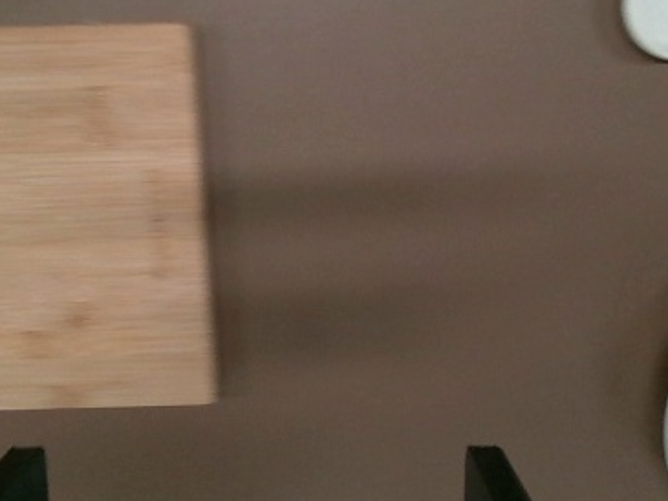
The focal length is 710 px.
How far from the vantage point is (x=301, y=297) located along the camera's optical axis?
451 millimetres

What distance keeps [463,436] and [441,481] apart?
0.036 m

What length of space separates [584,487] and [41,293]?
1.249 feet

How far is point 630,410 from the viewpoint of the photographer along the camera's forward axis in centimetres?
48.7

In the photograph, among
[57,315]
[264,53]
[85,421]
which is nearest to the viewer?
[264,53]

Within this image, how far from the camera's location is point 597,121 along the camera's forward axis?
0.429 m

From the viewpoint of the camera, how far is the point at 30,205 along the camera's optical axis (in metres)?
0.412

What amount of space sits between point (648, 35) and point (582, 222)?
4.60 inches

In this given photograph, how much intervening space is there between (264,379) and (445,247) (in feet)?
0.472

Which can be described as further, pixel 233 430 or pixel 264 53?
pixel 233 430

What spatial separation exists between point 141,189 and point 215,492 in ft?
0.705

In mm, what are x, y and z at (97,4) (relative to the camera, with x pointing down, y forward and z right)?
(-142, 393, -136)

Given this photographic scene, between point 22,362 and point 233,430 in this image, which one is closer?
point 22,362

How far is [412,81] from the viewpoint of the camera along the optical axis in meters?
0.416

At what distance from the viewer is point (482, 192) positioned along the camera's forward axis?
1.437 feet

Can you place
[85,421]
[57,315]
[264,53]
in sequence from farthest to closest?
[85,421] > [57,315] > [264,53]

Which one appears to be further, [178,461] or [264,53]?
[178,461]

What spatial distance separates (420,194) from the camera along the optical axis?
436 mm

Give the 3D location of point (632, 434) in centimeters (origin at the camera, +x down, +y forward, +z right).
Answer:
(12.2, 49.2, 19.9)

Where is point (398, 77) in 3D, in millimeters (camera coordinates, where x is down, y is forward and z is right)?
(-103, 415, 38)

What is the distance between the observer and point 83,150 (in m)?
0.404

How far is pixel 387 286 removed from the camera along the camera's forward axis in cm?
45.2

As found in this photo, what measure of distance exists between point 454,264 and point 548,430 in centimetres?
13.5
